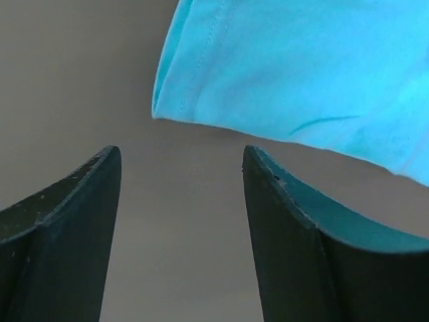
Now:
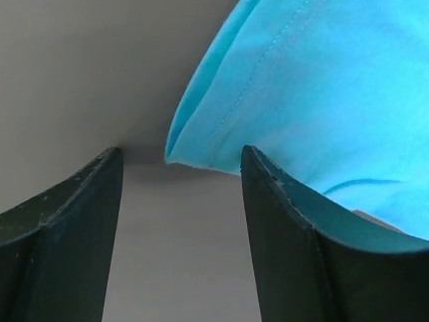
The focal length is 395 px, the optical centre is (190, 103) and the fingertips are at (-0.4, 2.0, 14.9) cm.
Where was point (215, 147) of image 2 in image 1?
[192, 102]
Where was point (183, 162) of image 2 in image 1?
[167, 117]
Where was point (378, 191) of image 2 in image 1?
[342, 127]
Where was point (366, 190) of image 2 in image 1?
[330, 127]
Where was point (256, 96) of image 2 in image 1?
[216, 53]
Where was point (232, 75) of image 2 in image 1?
[193, 38]
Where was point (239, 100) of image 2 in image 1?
[202, 57]
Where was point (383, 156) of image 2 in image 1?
[338, 95]
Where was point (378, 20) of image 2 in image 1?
out of view
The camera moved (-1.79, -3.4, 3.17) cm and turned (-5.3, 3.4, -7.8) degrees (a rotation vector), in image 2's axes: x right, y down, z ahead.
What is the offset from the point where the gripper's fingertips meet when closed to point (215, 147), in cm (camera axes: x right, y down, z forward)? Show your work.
In image 1: (192, 102)
Lens distortion: small
With the camera's turn undone = (192, 102) rotated by (5.3, -3.4, 7.8) degrees = (171, 64)
Parallax in y = 64 - 147 = -83 px
Pixels from centre = 64 - 103 = -39 px
Depth = (focal length * move down - pixels from centre * move ahead) / parallax = (395 * (-3.4) - (-39) * 3.17) / (-83) = (-1343 - (-123.63)) / (-83) = -1219.37 / (-83) = 14.7 cm
Right of the camera = (x - centre x) * depth / focal length = (215 - 190) * 14.7 / 395 = 0.9 cm
Down from the camera = (y - centre y) * depth / focal length = (147 - 103) * 14.7 / 395 = 1.6 cm
Offset = (right, down, depth) - fingertips = (0.9, 1.6, 14.7) - (-0.4, 2.0, 14.9) = (1.3, -0.4, -0.2) cm
Would closing now pinch that exact spot? yes
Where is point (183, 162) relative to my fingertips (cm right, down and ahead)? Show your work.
In image 1: (167, 117)
Lens distortion: small
With the camera's turn undone = (167, 117) rotated by (5.3, -3.4, 7.8) degrees = (144, 76)
Parallax in y = 76 - 162 = -86 px
Pixels from centre = 76 - 103 = -27 px
Depth = (focal length * move down - pixels from centre * move ahead) / parallax = (395 * (-3.4) - (-27) * 3.17) / (-86) = (-1343 - (-85.59)) / (-86) = -1257.41 / (-86) = 14.6 cm
Right of the camera = (x - centre x) * depth / focal length = (183 - 190) * 14.6 / 395 = -0.3 cm
Down from the camera = (y - centre y) * depth / focal length = (162 - 103) * 14.6 / 395 = 2.2 cm
Offset = (right, down, depth) - fingertips = (-0.3, 2.2, 14.6) - (-0.4, 2.0, 14.9) = (0.1, 0.2, -0.3) cm
Would closing now pinch that exact spot? yes
